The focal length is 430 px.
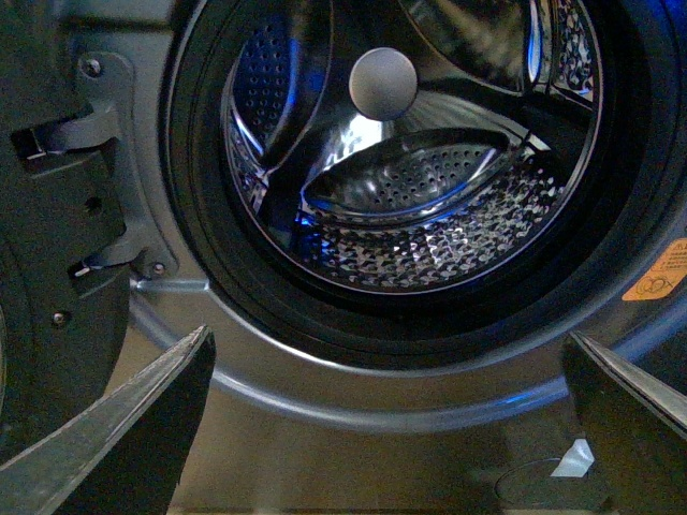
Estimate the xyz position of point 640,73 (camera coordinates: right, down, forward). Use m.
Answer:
(0.198, -0.127, 0.283)

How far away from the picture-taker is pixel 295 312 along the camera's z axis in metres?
0.393

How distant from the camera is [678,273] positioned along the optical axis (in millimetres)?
346

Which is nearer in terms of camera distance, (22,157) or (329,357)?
(22,157)

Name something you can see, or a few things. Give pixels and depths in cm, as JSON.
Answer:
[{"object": "hinge bracket", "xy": [131, 182], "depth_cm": 28.6}]

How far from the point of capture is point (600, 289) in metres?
0.369

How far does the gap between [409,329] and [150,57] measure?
0.323m

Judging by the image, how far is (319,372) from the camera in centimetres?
41.1

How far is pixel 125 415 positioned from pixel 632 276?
1.294 feet

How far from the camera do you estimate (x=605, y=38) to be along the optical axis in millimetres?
296

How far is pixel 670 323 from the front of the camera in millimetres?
375

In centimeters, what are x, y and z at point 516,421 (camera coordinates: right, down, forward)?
(18.5, 16.8, 45.4)

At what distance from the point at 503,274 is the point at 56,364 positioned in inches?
15.73

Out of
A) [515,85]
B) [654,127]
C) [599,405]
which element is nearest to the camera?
[599,405]

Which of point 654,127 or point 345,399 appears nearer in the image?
point 654,127

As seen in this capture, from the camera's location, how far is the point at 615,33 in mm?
283

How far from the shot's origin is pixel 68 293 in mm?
262

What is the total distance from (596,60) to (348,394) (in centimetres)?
35.7
